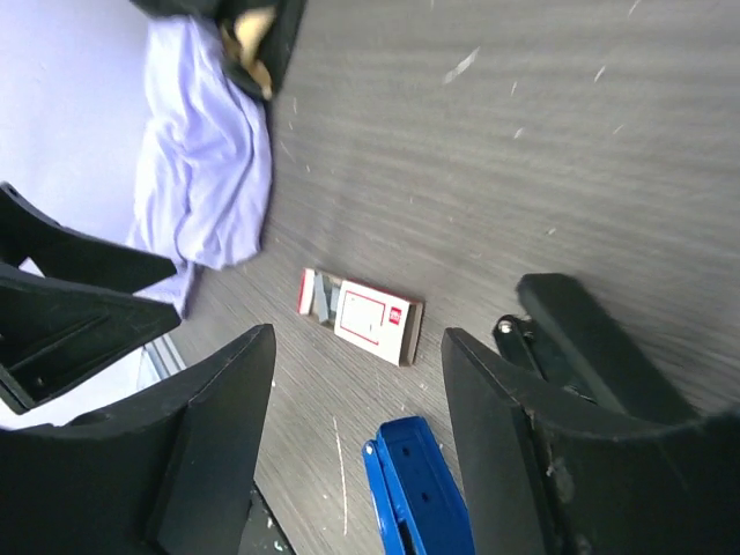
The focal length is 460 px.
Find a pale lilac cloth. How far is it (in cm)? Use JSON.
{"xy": [204, 170], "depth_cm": 44.5}
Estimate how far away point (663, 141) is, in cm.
17.7
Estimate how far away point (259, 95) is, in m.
0.423
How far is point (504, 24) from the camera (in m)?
0.237
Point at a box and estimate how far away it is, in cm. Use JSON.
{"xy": [378, 320], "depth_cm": 28.1}
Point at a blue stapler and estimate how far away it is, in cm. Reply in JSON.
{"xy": [420, 505], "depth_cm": 23.0}
